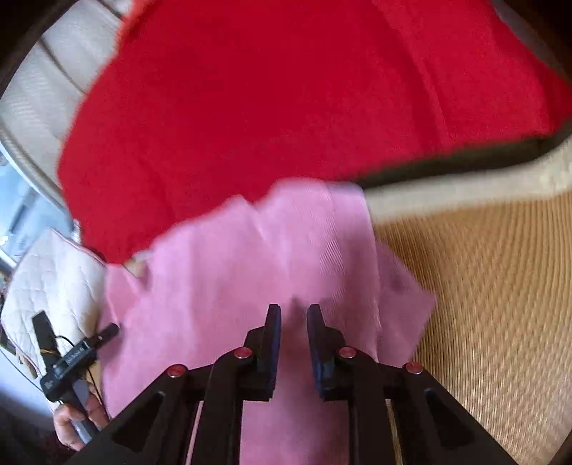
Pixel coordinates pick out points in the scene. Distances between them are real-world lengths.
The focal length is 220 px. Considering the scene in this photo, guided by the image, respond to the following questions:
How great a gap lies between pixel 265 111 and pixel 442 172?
225 millimetres

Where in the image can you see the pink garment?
(250, 286)

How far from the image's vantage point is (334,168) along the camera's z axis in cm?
24.4

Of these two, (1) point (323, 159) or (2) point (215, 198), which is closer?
(1) point (323, 159)

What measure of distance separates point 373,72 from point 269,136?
0.491 ft

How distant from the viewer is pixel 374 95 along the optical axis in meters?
0.182

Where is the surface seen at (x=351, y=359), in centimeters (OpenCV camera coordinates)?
(2.3, 4.1, 7.2)

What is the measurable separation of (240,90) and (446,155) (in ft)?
0.867

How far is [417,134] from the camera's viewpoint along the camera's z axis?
0.621 feet

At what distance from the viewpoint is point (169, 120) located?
27.1 centimetres

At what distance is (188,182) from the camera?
31.4 cm

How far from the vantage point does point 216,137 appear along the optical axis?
266 millimetres

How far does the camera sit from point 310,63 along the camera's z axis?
0.603 ft

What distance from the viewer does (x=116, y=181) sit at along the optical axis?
14.05 inches

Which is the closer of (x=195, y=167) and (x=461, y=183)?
(x=461, y=183)

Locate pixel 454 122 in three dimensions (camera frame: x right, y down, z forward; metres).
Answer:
(0.185, -0.142, 0.163)

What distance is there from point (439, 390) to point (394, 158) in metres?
0.234

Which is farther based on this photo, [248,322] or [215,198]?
[215,198]
